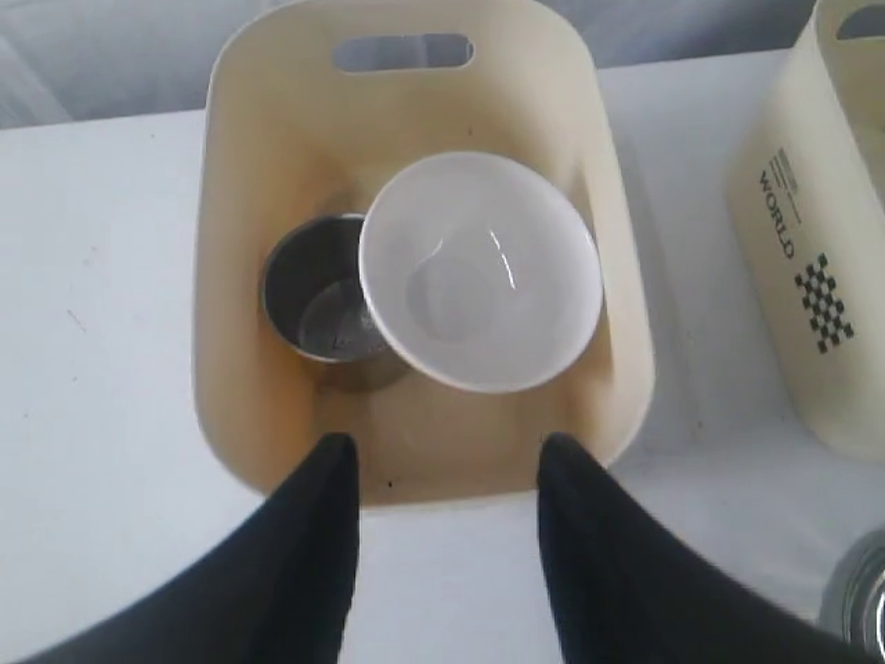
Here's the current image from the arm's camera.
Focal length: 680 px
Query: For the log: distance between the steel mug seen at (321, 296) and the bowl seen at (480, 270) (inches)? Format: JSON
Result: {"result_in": 5.1}
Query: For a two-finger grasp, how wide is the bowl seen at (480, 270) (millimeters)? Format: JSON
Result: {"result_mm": 110}
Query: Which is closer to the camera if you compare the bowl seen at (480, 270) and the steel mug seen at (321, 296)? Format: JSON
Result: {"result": "bowl"}
